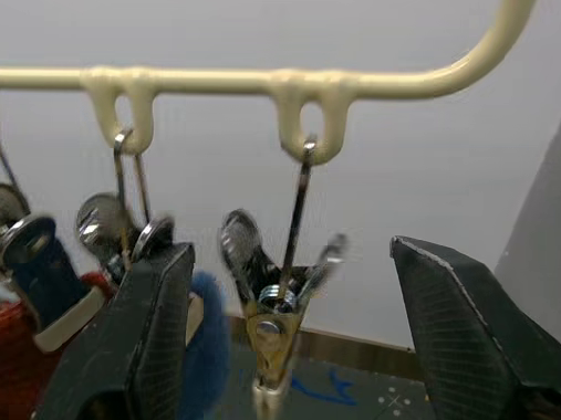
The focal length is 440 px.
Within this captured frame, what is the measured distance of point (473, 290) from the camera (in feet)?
0.250

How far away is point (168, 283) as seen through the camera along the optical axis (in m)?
0.080

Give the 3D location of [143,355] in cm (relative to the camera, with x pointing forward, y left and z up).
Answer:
(6.4, 2.1, -2.2)

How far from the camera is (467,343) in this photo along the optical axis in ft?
0.239

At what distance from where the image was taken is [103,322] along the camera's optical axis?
0.069 m

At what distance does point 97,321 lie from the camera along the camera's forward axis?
7.0 cm

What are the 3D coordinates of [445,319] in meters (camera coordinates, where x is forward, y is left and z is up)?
(0.080, -0.030, -0.020)

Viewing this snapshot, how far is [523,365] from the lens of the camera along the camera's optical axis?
0.064 m

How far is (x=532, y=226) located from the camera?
74.8cm

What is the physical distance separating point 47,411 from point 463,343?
65mm

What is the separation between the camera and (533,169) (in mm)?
759

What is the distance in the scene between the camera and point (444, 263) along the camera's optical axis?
8.4 cm

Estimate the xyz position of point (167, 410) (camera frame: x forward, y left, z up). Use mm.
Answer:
(75, 20, -35)
